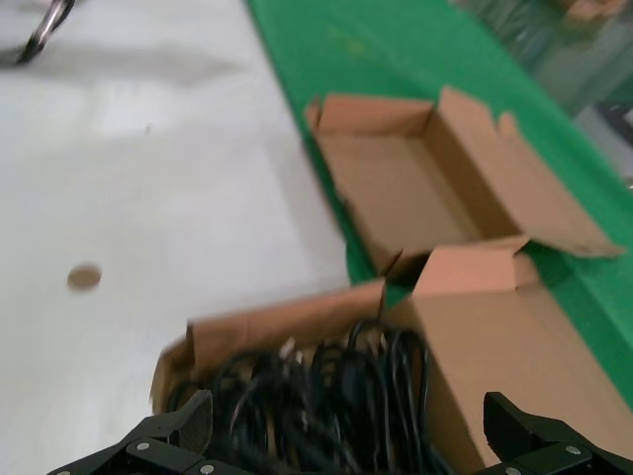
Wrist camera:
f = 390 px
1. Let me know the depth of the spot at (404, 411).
305 mm.
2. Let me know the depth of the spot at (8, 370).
287 mm.
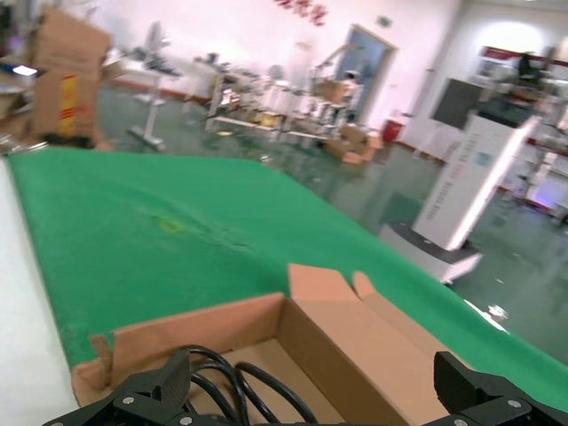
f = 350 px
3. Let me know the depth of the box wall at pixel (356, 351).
347 mm.
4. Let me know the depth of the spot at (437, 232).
2294 mm.
